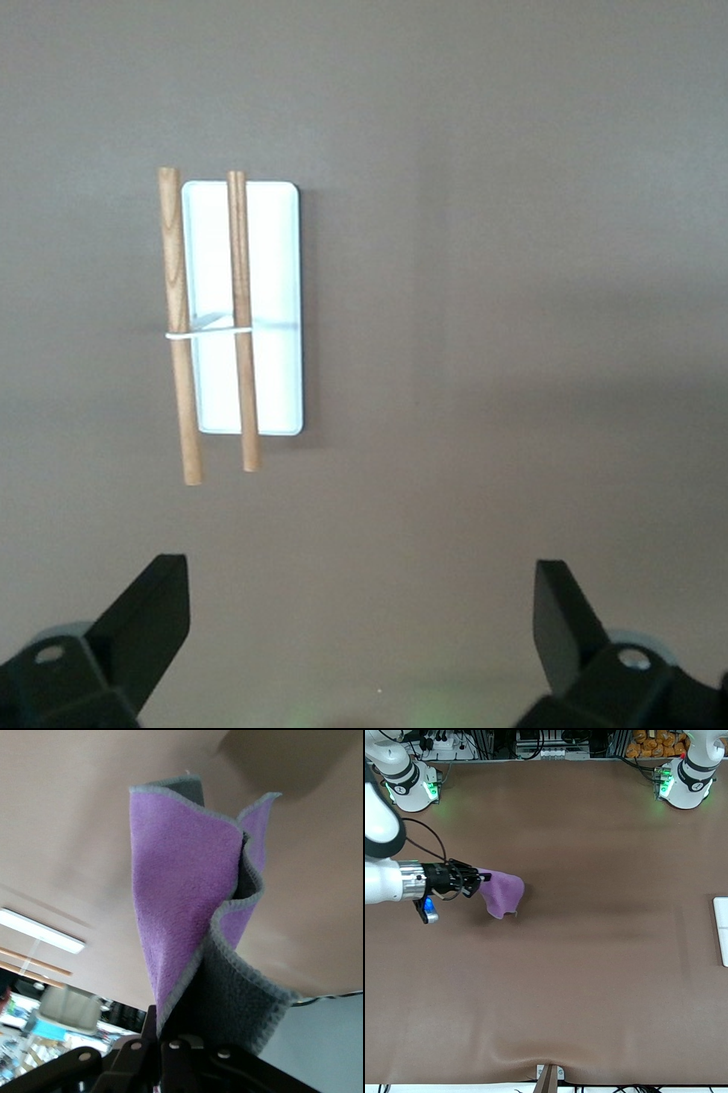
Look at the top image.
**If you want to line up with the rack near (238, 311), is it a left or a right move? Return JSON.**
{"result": "left"}

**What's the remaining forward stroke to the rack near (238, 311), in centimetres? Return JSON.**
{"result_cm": 30.0}

